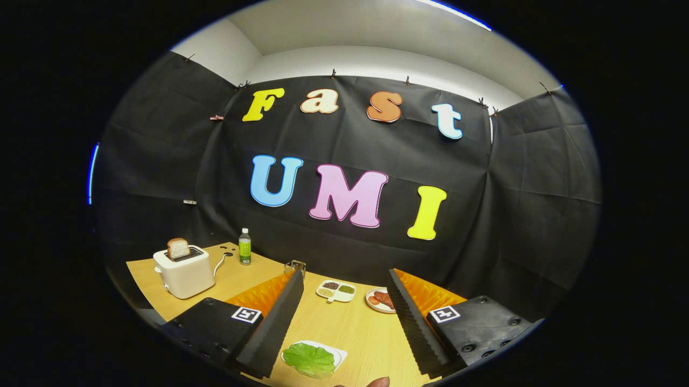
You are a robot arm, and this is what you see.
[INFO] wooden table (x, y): [350, 328]
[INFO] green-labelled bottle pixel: [245, 247]
